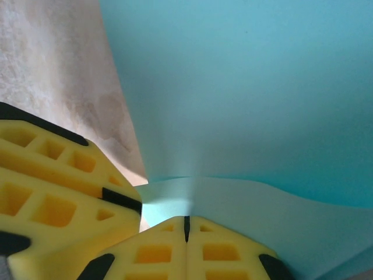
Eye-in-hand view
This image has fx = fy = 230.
From the camera's point of view, is the paper at 250,88 more than 40 millimeters away?
yes
how far away is point 155,220 from the camera in this shot
Maybe 111 millimeters.
How far from the camera would you say point 240,142 is?
That's 67 millimeters.
Do you think point 86,42 or point 157,8 is closer to the camera?
point 157,8
I want to know how far point 52,160 is from the camera.
Its depth is about 80 millimeters.
